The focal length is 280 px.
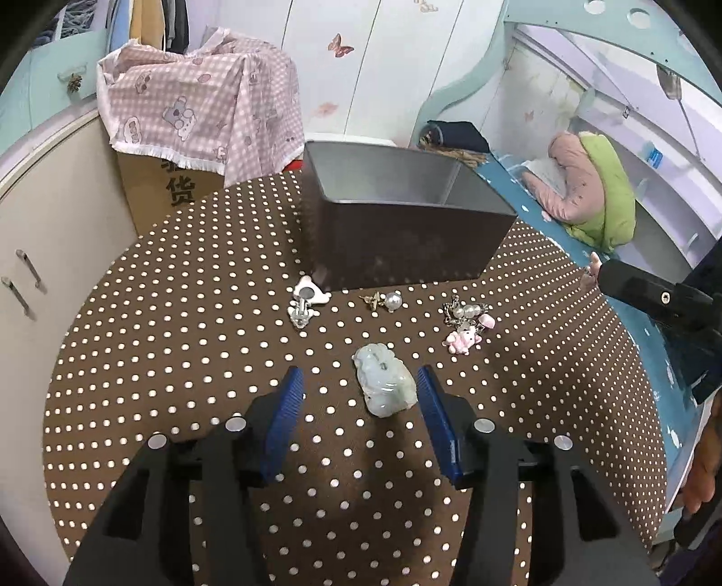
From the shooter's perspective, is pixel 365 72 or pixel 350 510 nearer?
pixel 350 510

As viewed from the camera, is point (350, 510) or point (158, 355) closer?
point (350, 510)

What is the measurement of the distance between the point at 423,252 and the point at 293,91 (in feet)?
3.90

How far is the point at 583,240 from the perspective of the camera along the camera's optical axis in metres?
1.09

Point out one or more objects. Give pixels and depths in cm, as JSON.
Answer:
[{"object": "white charm", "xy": [311, 298], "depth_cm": 17.2}, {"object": "polka-dot table", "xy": [181, 342], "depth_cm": 13.8}, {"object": "box", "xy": [397, 225], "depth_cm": 15.5}, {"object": "pink checked cloth", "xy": [203, 103], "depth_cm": 45.9}, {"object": "pearl earring", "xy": [384, 301], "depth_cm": 18.3}, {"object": "pale green jade pendant", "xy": [385, 380], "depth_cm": 13.6}]

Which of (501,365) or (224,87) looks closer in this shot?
(501,365)

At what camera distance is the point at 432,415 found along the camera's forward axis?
0.09 metres

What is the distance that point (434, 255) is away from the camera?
7.25 inches

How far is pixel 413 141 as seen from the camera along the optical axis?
1383 mm

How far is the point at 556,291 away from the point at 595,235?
1323 millimetres

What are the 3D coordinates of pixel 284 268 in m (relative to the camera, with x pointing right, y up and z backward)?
(-0.054, 0.024, -0.190)

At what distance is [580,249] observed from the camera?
1.03 meters

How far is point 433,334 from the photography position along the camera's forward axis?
0.588 ft

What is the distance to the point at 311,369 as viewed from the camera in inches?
5.83

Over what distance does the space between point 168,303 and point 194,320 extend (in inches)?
1.08

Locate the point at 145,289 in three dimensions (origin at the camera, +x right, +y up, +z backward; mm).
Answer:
(-153, 10, -153)

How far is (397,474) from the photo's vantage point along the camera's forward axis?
11.9cm

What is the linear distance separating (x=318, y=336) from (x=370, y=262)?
0.06 m
